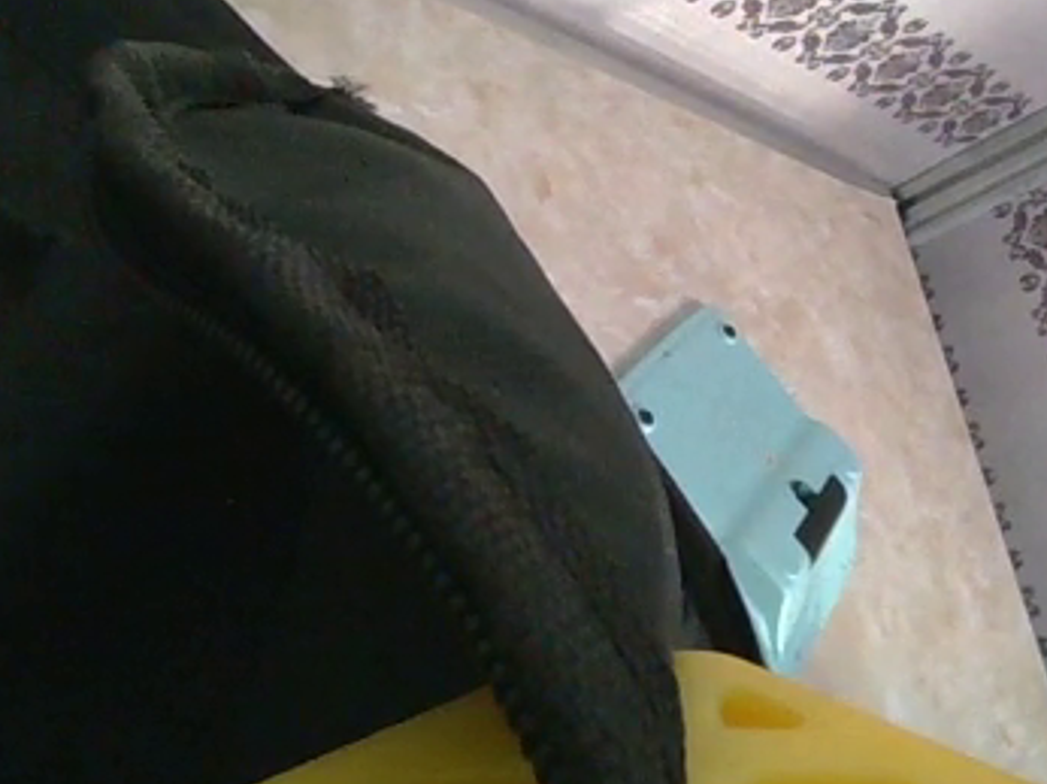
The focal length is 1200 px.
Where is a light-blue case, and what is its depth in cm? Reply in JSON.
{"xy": [739, 449], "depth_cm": 51.8}
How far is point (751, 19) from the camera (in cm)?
66.6
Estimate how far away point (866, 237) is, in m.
0.773
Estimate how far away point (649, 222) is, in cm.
58.1
